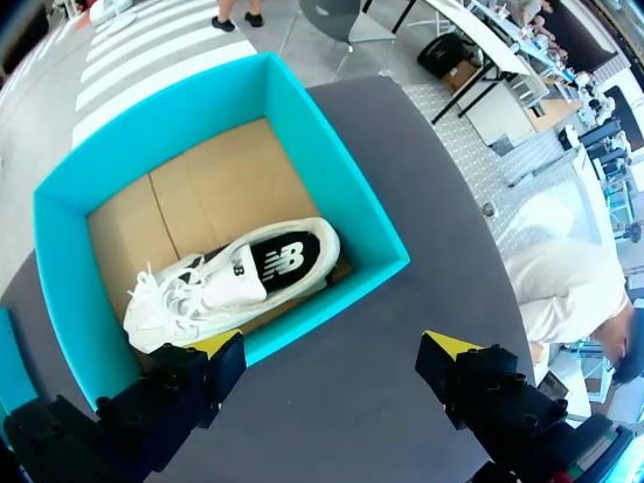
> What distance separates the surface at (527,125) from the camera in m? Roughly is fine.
1.17 metres
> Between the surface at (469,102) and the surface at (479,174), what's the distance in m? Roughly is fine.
0.63 metres
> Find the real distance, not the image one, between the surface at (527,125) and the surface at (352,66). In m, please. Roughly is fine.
1.37 metres
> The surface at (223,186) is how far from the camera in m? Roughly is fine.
0.33 metres
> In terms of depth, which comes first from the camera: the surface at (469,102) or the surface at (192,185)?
the surface at (192,185)
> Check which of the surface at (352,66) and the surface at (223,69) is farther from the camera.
the surface at (352,66)
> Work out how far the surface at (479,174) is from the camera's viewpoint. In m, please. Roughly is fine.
1.51 metres
